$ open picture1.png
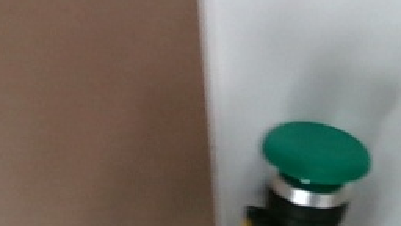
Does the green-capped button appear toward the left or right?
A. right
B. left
A. right
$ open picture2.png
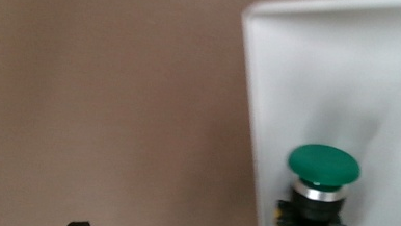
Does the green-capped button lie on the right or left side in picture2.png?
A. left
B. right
B. right
